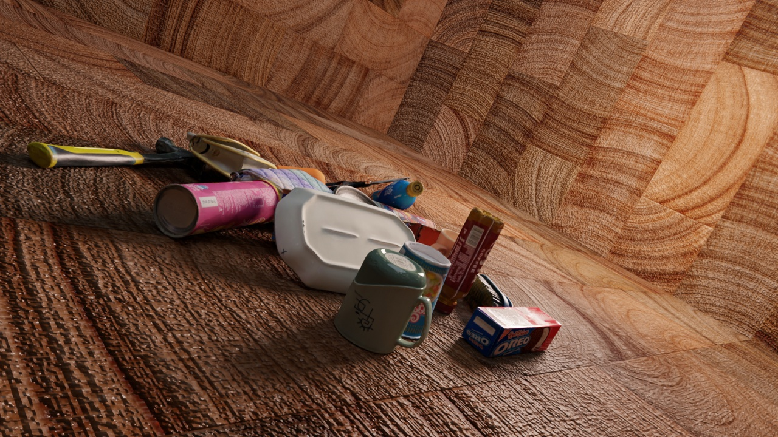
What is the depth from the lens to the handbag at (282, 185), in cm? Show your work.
Edges: (232, 181), (325, 184)
Physical span across the view ≈ 16.5 cm
Span in pixels = sqrt((325 - 232)^2 + (184 - 181)^2) = 93 px
Focal length ≈ 560 px
Distance = focal length * physical span / span in pixels = 560 * 16.5 / 93 = 99.4 cm
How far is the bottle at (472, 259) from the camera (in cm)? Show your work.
Edges: (490, 213), (438, 310)
Physical span across the view ≈ 17.7 cm
Span in pixels = sqrt((490 - 438)^2 + (310 - 213)^2) = 110 px
Distance = focal length * physical span / span in pixels = 560 * 17.7 / 110 = 90.1 cm
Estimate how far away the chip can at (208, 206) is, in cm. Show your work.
Edges: (153, 211), (276, 207)
Physical span across the view ≈ 17.6 cm
Span in pixels = sqrt((276 - 153)^2 + (211 - 207)^2) = 123 px
Distance = focal length * physical span / span in pixels = 560 * 17.6 / 123 = 80.1 cm
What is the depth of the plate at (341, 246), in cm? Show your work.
Edges: (275, 240), (415, 240)
Physical span across the view ≈ 20.7 cm
Span in pixels = 415 - 275 = 140 px
Distance = focal length * physical span / span in pixels = 560 * 20.7 / 140 = 82.8 cm
